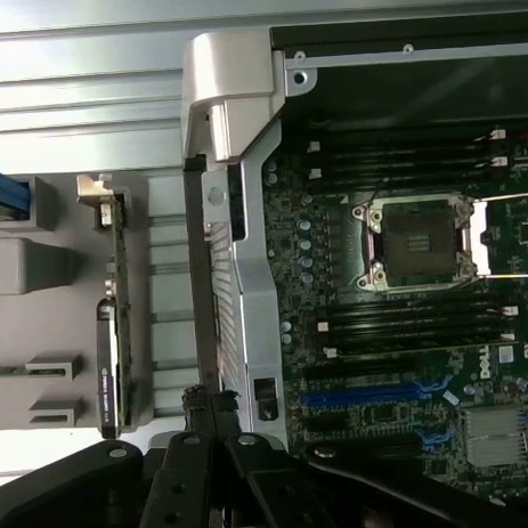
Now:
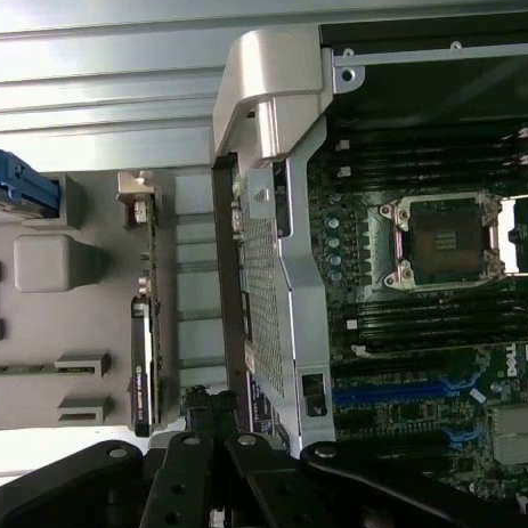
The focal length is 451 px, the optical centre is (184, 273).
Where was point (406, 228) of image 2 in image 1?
[379, 230]
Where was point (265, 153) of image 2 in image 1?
[218, 156]
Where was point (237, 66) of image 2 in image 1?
[191, 69]
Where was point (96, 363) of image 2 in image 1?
[67, 365]
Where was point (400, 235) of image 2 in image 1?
[372, 237]
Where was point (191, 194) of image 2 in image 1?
[164, 196]
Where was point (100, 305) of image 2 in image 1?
[73, 307]
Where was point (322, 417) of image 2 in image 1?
[272, 422]
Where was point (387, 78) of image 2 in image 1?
[345, 80]
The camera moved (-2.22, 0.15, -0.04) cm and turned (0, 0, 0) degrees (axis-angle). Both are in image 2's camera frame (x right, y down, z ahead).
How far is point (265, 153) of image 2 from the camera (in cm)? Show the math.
Same point in image 1: (218, 156)
Lens distortion: small
Without the rotation = (218, 156) rotated by (0, 0, 0) degrees = (218, 156)
Parallax in x = 218 - 265 = -47 px
Pixels from centre = 218 - 184 = 34 px
Depth = (focal length × move right - pixels from centre × move ahead) / parallax = (451 × (-2.22) - 34 × (-0.04)) / (-47) = (-1001.22 - (-1.36)) / (-47) = -999.86 / (-47) = 21.3 cm
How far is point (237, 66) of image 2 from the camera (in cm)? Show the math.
Same point in image 1: (191, 69)
Lens distortion: small
Without the rotation = (191, 69) rotated by (0, 0, 0) degrees = (191, 69)
Parallax in x = 191 - 237 = -46 px
Pixels from centre = 191 - 184 = 7 px
Depth = (focal length × move right - pixels from centre × move ahead) / parallax = (451 × (-2.22) - 7 × (-0.04)) / (-46) = (-1001.22 - (-0.28)) / (-46) = -1000.94 / (-46) = 21.8 cm
